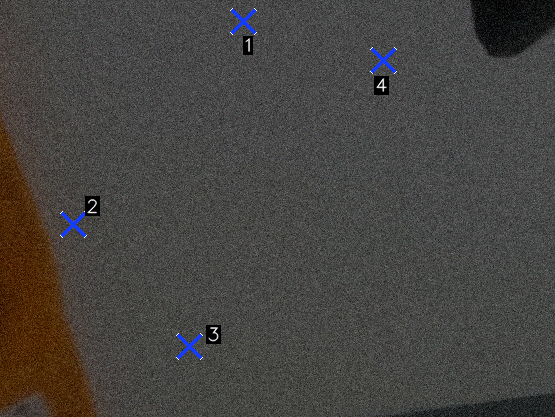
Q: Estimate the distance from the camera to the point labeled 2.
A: ~437 millimeters
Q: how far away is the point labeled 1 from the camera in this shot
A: ~386 millimeters
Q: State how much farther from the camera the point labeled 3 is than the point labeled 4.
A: ~98 millimeters
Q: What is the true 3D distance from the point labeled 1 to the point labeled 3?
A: ~229 millimeters
